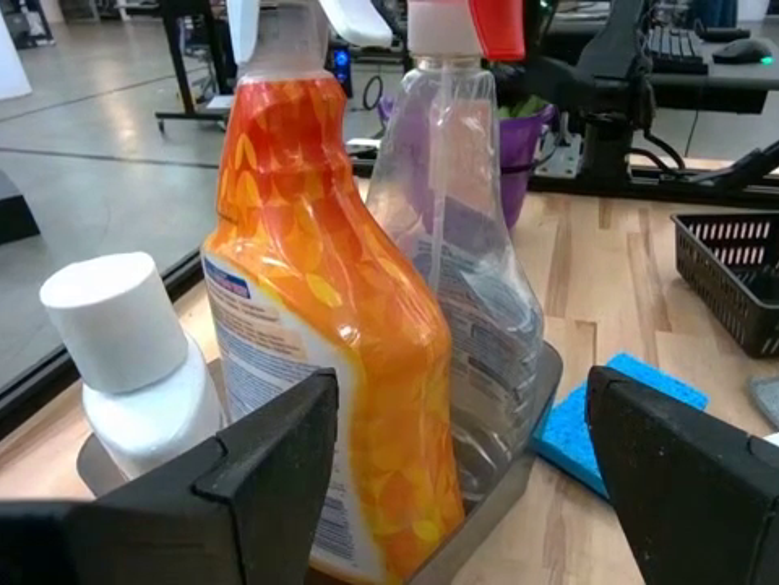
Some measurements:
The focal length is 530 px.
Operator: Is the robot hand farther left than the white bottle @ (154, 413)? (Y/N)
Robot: N
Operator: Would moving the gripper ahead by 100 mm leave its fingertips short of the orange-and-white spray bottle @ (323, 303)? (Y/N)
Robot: N
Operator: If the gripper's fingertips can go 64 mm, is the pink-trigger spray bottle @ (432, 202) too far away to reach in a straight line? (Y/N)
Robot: Y
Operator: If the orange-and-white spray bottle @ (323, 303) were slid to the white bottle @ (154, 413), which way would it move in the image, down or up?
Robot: Down
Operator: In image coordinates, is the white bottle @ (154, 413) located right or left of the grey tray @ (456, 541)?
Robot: Left
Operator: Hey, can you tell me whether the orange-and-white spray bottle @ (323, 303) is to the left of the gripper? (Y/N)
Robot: Y
